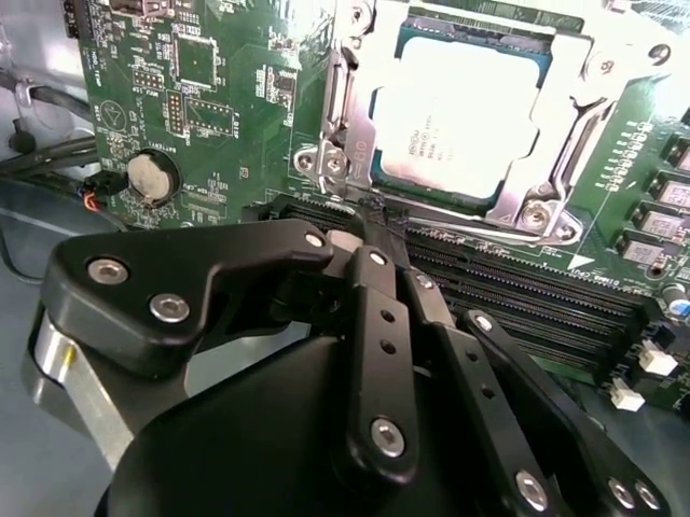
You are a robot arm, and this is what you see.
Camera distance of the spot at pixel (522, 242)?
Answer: 148 millimetres.
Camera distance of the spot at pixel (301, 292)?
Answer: 109 millimetres.
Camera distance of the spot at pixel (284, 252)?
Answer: 101 millimetres.
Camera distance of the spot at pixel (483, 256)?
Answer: 156 millimetres.
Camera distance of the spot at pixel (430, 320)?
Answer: 105 millimetres.
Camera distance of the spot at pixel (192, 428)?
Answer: 58 millimetres.
